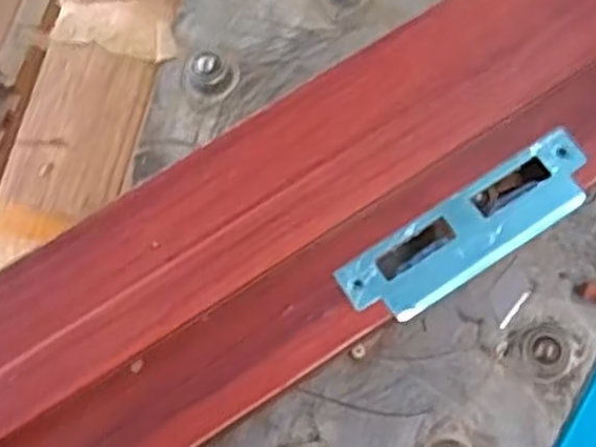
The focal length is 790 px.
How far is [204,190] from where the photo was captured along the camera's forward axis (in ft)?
1.35

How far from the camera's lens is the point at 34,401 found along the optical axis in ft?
1.26

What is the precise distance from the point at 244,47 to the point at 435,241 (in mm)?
177

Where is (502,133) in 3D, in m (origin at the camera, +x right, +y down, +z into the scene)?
(0.107, -0.047, 0.407)

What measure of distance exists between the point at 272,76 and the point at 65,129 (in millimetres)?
126

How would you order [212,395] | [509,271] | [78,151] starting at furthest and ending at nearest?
1. [78,151]
2. [509,271]
3. [212,395]

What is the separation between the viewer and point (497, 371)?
414 millimetres

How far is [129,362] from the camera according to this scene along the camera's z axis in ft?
1.28

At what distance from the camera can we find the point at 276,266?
39.7 centimetres

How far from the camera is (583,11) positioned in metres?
0.42

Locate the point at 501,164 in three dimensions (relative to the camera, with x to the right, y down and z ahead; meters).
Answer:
(0.106, -0.030, 0.404)

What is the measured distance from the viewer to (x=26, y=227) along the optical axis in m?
0.46

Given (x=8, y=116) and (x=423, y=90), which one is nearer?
(x=423, y=90)

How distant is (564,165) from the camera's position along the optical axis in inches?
15.86

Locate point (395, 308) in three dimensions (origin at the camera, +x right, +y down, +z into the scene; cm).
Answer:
(4.9, 4.2, 38.9)

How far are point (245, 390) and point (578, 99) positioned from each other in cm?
23.0

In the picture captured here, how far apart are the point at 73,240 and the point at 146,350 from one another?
73mm

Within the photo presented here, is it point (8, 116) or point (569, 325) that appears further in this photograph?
point (8, 116)

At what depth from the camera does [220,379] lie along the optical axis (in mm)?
388

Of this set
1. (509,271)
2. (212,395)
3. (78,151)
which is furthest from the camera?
(78,151)

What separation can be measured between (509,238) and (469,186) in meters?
0.03

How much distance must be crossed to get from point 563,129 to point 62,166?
284 mm
